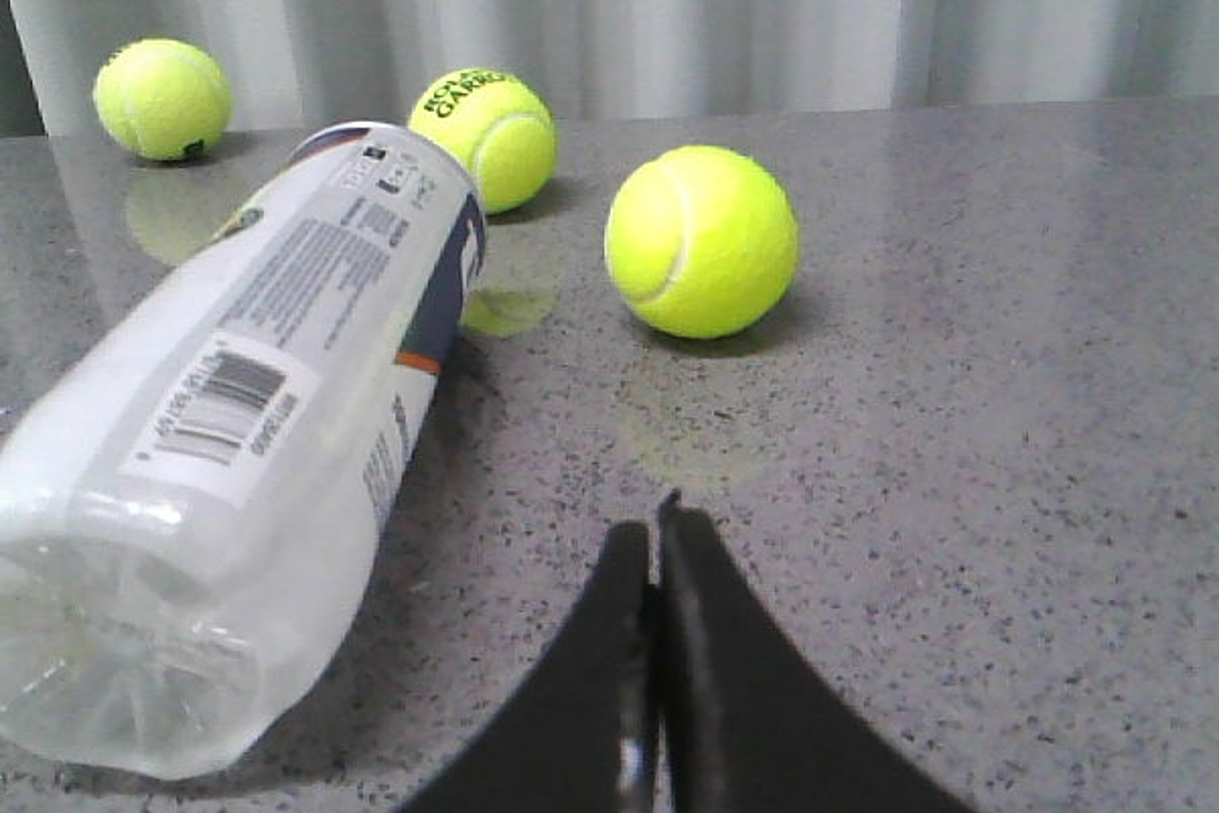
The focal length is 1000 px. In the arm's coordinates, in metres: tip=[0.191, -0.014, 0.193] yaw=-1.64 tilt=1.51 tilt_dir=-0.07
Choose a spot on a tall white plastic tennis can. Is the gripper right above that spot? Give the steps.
Tall white plastic tennis can: at (264, 404)
Where the gripper would land: below the image
Gap right in the image ~ -0.079 m
Gap up in the image ~ 0.079 m
Image right, in the arm's axes = (cos(yaw), sin(yaw)) = (cos(-1.64), sin(-1.64)) = (-0.069, -0.998)
Image up, in the arm's axes = (-sin(yaw), cos(yaw)) = (0.998, -0.069)
Move = gap right * image right + gap up * image up = -0.079 * (-0.069, -0.998) + 0.079 * (0.998, -0.069) = (0.084, 0.073) m
Target = tip + move = (0.191, -0.014) + (0.084, 0.073) = (0.275, 0.059) m
Length of the move = sqrt(0.084**2 + 0.073**2) = 0.111 m
Lined up (within 0.02 m)? 0.111 >= 0.02, so no
